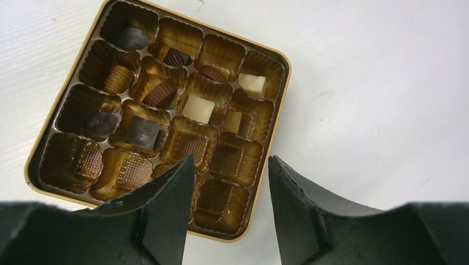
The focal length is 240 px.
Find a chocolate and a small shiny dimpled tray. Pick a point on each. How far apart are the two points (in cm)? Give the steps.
Chocolate: pixel (178, 59), depth: about 24.2 cm
Small shiny dimpled tray: pixel (171, 95), depth: about 23.3 cm
Difference across the image: about 3.8 cm
Depth difference = 24.2 - 23.3 = 0.9 cm
Straight-line distance = sqrt(difference across the image^2 + depth difference^2) = sqrt(3.8^2 + 0.9^2) = 3.9 cm
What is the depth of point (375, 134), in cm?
29.9
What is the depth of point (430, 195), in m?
0.300
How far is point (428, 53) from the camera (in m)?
0.334
